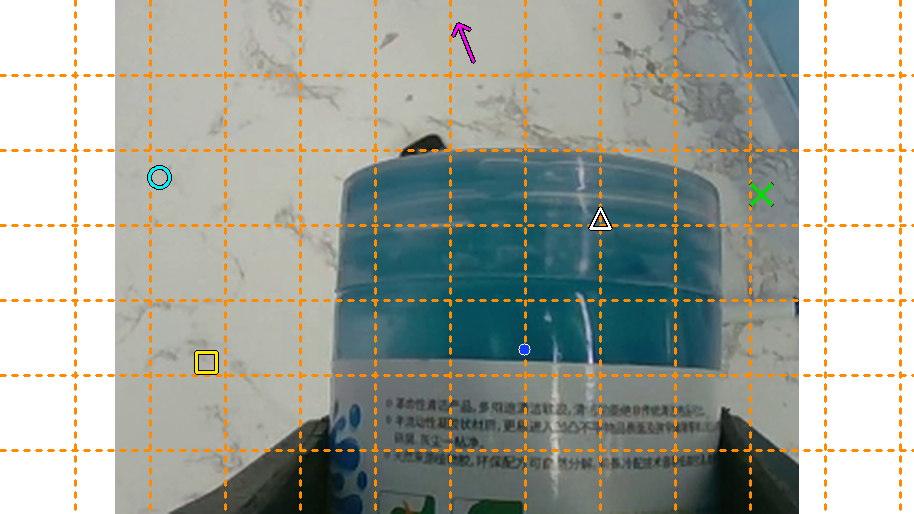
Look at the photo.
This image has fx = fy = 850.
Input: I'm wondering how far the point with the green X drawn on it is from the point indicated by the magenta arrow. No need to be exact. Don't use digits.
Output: Nineteen centimetres.
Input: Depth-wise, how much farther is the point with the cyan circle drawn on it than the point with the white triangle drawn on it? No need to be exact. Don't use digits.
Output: Thirty-nine centimetres.
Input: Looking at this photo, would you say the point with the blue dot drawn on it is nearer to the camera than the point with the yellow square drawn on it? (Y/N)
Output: Y.
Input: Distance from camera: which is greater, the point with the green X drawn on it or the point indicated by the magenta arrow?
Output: The point indicated by the magenta arrow.
